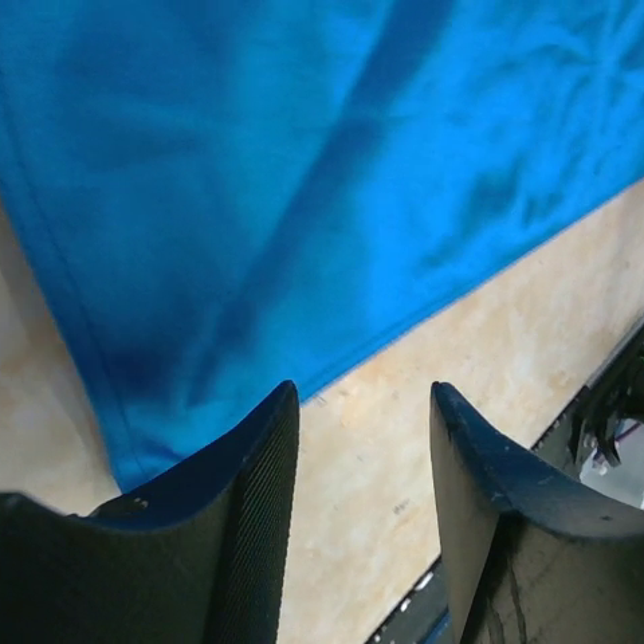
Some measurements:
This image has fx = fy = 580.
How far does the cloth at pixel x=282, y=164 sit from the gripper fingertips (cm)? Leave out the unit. 6.4
